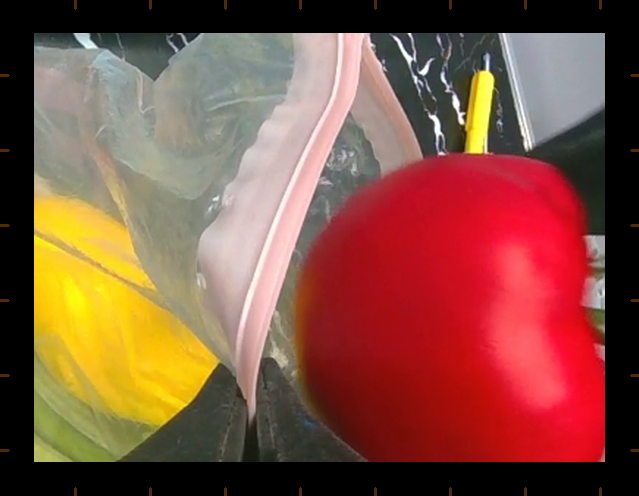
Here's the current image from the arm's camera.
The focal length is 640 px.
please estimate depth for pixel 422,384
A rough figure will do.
117 mm
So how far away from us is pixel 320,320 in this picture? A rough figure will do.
129 mm
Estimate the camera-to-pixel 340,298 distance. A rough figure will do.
127 mm
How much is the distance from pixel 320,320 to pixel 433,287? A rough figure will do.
24 mm
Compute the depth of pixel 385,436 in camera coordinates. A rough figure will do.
121 mm
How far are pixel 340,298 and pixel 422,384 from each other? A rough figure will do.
23 mm
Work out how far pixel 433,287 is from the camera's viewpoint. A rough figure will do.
119 mm
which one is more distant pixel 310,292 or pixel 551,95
Pixel 551,95
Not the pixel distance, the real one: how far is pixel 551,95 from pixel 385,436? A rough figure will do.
647 mm
